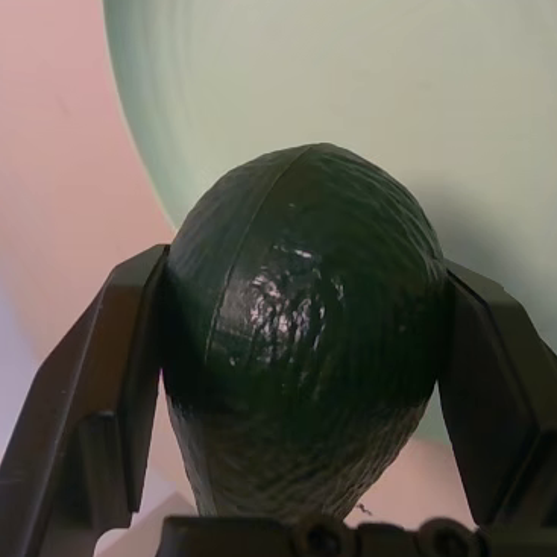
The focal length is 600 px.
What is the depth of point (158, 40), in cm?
21.8
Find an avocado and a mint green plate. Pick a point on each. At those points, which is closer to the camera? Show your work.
Avocado: pixel (307, 310), depth ≈ 9.5 cm
Mint green plate: pixel (453, 26), depth ≈ 13.8 cm
Depths: 9.5 < 13.8
Closer to the camera: avocado
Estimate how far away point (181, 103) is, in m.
0.232
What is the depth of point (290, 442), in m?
0.099
